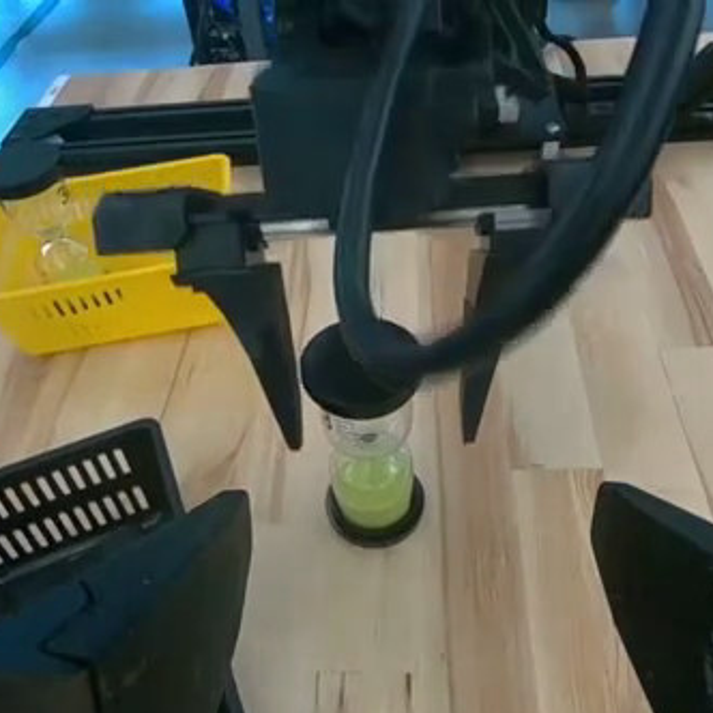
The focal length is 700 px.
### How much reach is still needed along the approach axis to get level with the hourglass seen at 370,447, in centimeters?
Estimated 15.0 cm.

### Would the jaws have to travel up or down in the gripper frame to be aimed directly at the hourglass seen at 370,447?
It's down.

